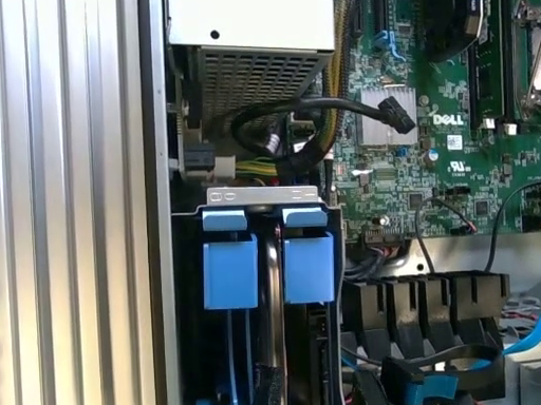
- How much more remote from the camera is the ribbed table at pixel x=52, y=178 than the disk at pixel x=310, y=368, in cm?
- 13.6 cm
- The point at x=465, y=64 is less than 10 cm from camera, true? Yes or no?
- no
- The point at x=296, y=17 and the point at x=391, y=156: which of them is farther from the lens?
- the point at x=391, y=156
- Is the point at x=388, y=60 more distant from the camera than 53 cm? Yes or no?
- no
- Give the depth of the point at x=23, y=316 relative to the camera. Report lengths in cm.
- 29.6 cm
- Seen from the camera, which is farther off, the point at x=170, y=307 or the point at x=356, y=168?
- the point at x=356, y=168
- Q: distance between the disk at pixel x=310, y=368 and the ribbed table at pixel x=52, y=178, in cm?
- 23.7 cm
